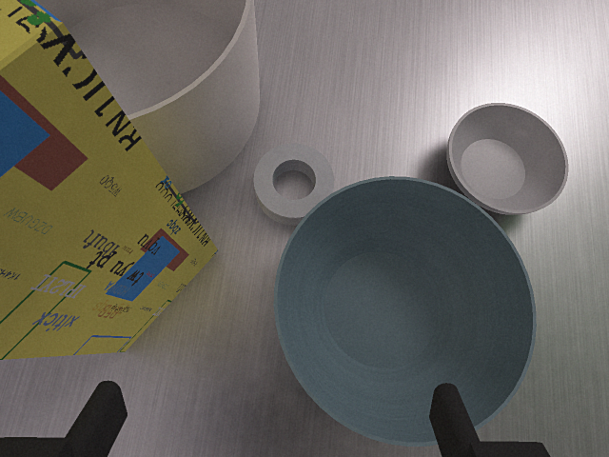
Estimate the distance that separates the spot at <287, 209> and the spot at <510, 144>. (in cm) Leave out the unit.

19.3

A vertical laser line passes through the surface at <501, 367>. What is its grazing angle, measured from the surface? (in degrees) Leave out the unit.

15

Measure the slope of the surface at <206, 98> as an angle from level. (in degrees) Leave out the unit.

90

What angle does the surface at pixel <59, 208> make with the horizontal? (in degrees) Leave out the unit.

90

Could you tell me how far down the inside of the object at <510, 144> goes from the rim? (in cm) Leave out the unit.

2.2

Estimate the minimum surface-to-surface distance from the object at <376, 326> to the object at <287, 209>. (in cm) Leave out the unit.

1.7

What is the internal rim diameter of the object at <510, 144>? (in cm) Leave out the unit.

8.7

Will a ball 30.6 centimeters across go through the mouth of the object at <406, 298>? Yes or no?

no

